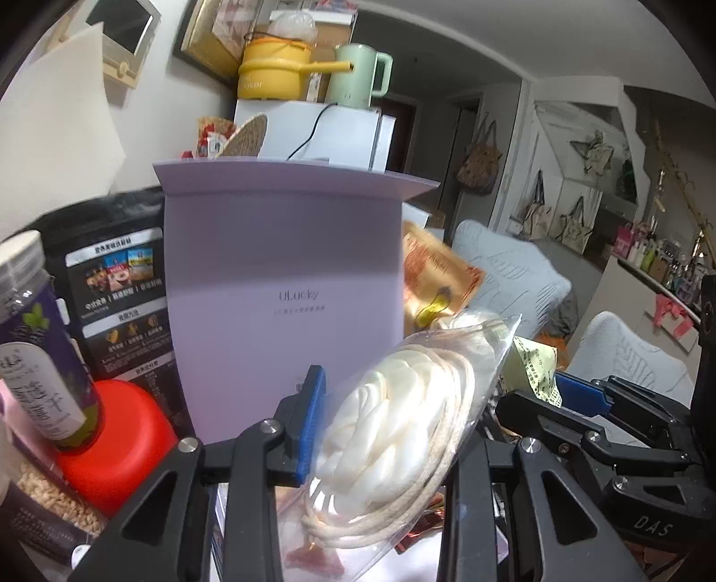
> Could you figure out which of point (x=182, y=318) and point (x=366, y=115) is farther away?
point (x=366, y=115)
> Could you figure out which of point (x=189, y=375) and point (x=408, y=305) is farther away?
point (x=408, y=305)
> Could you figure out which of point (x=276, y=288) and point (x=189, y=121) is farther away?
point (x=189, y=121)
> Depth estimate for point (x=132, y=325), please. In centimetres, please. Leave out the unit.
15.9
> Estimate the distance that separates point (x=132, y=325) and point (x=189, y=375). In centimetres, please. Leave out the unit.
6.3
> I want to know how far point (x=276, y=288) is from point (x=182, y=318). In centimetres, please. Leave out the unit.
8.2
